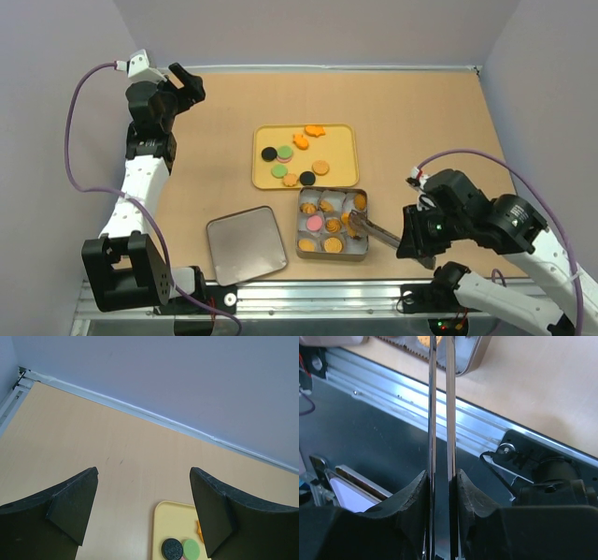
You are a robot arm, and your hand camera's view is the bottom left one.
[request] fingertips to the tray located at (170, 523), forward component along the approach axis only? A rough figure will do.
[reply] 55mm
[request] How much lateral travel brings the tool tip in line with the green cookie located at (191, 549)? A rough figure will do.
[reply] right by 98mm
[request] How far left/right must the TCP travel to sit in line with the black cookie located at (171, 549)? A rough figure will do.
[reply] right by 50mm
